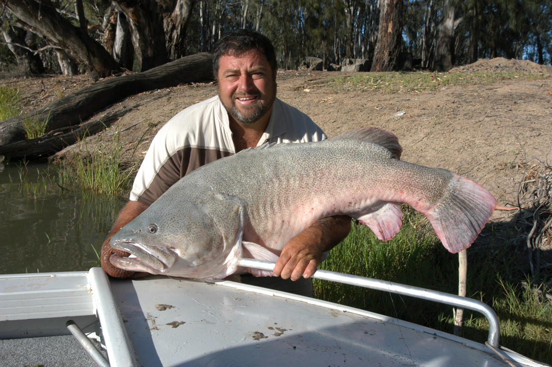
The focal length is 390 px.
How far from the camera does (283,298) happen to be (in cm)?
196

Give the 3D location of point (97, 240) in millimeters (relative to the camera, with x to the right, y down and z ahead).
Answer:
(-2396, 770, 5258)

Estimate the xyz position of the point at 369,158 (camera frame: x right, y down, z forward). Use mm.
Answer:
(481, -127, 2012)

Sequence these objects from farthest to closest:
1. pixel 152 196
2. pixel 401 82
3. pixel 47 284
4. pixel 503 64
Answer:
pixel 503 64
pixel 401 82
pixel 152 196
pixel 47 284

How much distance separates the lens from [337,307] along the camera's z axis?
1862 mm

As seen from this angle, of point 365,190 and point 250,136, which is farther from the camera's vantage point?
point 250,136

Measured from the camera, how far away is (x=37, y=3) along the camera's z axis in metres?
12.1

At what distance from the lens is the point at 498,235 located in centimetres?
386

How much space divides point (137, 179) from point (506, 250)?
11.1ft

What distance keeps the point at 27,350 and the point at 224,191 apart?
5.49 ft

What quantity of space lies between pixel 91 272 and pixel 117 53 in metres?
16.2

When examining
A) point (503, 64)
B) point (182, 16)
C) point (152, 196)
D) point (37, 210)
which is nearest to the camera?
point (152, 196)

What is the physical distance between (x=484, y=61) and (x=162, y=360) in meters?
14.1

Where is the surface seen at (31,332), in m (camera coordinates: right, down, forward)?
(-1.42, 0.87, 2.28)

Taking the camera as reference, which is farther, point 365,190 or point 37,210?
point 37,210

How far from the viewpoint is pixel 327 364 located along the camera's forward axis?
1408mm

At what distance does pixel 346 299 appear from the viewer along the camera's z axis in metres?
3.40

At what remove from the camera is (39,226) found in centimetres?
575

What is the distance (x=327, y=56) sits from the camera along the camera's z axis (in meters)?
32.9

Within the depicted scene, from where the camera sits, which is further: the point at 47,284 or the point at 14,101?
the point at 14,101

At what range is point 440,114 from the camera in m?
6.59

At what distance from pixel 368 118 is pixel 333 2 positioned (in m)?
26.7

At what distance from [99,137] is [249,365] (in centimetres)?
871
